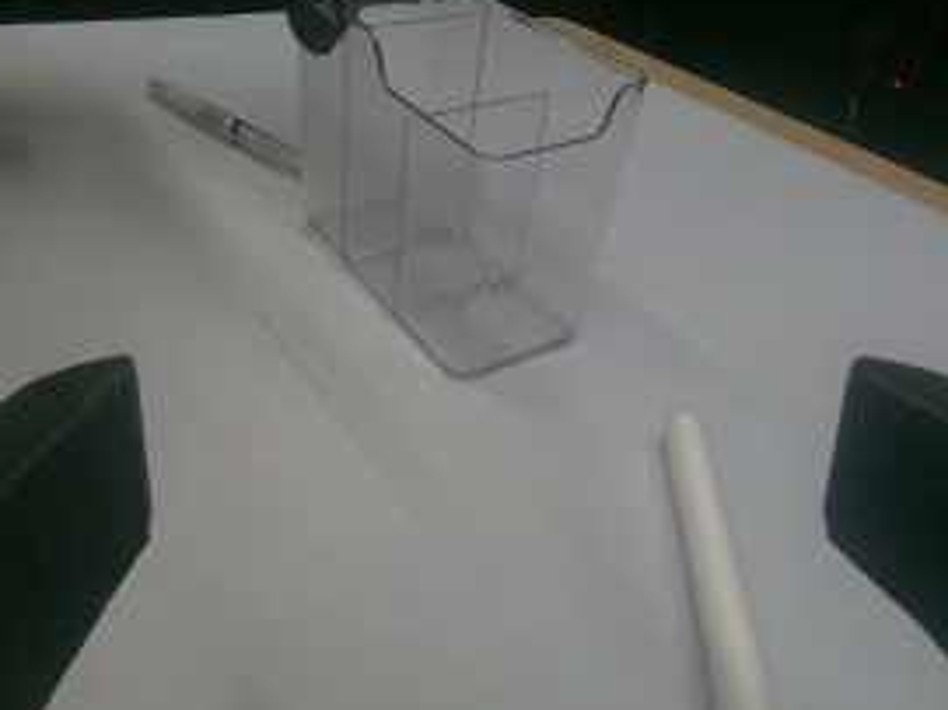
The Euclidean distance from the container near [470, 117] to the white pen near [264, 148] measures 15.7 cm.
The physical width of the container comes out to 12.7 cm.
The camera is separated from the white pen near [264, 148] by 39.6 cm.
